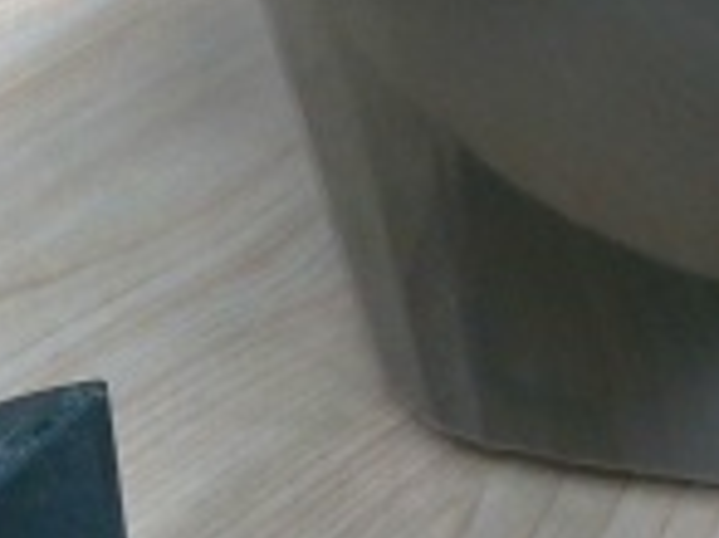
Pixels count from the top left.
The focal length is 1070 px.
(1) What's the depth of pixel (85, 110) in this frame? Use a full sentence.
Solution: Seen from the camera, pixel (85, 110) lies at a depth of 23.9 centimetres.
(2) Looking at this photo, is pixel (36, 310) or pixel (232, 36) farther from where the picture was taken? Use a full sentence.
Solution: For pixel (36, 310) versus pixel (232, 36), the deeper object is pixel (232, 36).
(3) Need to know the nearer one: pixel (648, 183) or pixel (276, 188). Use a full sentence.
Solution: Looking at pixel (648, 183) and pixel (276, 188), the camera sits closer to pixel (648, 183).
